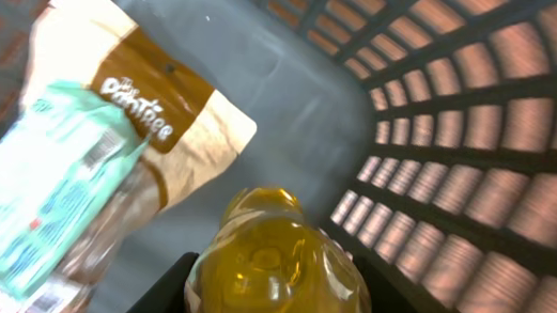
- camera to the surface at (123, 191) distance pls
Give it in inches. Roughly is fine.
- 9 inches.
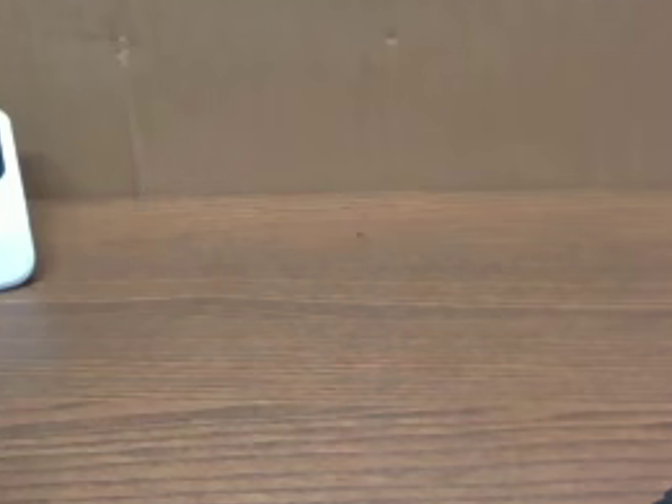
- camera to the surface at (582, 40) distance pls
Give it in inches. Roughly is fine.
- 23 inches.
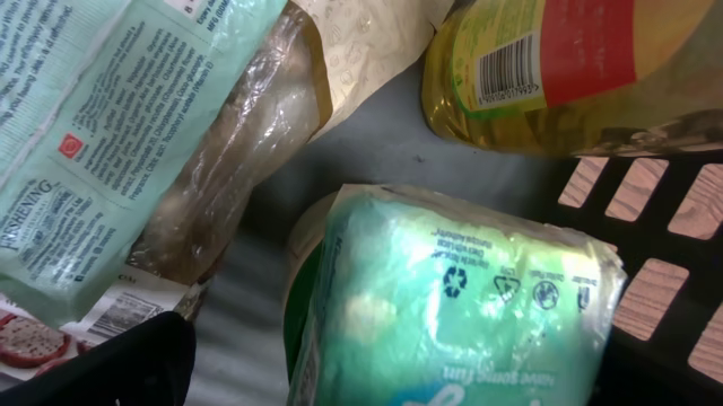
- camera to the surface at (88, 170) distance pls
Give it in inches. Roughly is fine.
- 4 inches.
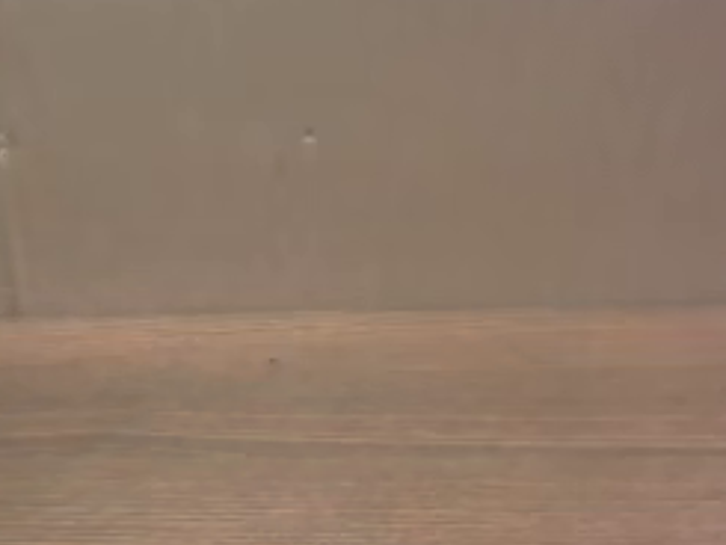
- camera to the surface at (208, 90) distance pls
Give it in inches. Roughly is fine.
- 23 inches.
